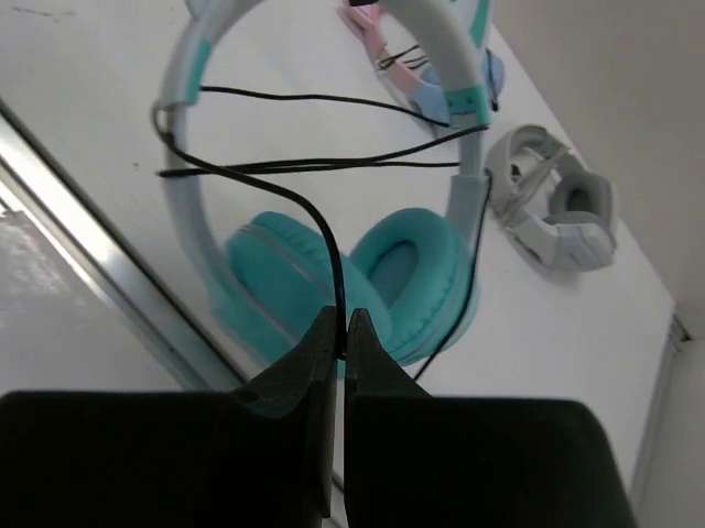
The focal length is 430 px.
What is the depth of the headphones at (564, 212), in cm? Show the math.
Actual span ≈ 21.4 cm
Opposite edges: (490, 151), (614, 253)
Apparent span = √((614 - 490)² + (253 - 151)²) = 161 px
Depth = focal length × actual span / apparent span = 430 × 21.4 / 161 = 57.2 cm
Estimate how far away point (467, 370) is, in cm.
49.0
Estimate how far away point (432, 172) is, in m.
0.545
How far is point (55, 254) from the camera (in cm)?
30.3
